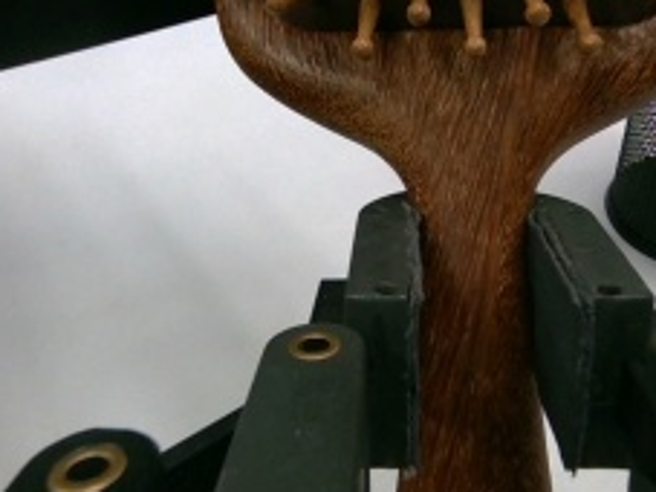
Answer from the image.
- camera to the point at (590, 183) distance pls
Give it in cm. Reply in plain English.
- Seen from the camera, the point at (590, 183) lies at a depth of 31.1 cm.
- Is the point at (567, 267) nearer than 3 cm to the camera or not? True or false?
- False
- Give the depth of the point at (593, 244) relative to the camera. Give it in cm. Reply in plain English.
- The point at (593, 244) sits 7.6 cm from the camera.
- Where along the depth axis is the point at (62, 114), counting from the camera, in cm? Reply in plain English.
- The point at (62, 114) appears at a camera distance of 41.8 cm.
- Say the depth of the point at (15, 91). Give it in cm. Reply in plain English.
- The distance from the camera to the point at (15, 91) is 44.8 cm.
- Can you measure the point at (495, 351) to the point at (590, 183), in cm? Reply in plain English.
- The straight-line distance between the point at (495, 351) and the point at (590, 183) is 26.3 cm.
